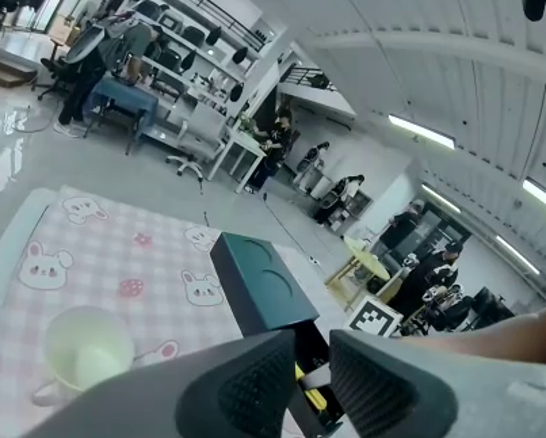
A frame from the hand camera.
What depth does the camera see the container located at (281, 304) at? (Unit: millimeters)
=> 360 millimeters.
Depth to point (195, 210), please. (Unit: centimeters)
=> The depth is 209.9 centimeters.
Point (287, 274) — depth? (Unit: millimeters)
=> It's roughly 461 millimeters from the lens.
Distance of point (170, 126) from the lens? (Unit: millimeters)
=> I'd say 3071 millimeters.
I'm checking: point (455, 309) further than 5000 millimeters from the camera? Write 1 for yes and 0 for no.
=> 0
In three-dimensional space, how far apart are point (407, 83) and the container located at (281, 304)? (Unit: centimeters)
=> Roughly 329.5 centimeters.
